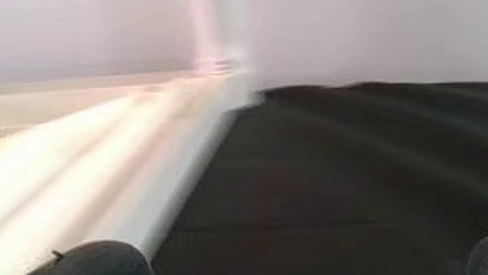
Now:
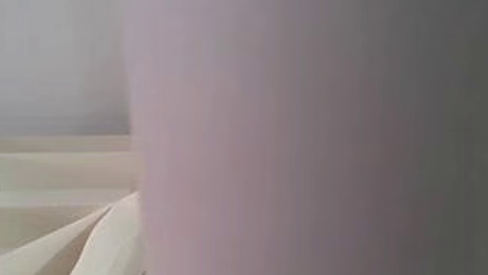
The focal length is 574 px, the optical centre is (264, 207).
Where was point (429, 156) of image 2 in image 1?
out of view
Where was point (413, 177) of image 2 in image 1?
out of view
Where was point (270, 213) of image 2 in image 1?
out of view
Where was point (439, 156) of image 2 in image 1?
out of view
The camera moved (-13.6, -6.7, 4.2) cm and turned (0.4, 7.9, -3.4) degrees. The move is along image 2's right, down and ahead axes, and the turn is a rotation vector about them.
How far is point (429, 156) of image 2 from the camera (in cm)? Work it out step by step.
Same point in image 1: out of view, so can't triangulate
Estimated depth ~ 4.7 cm
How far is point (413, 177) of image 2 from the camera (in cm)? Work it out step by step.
Same point in image 1: out of view, so can't triangulate
Estimated depth ~ 4.7 cm
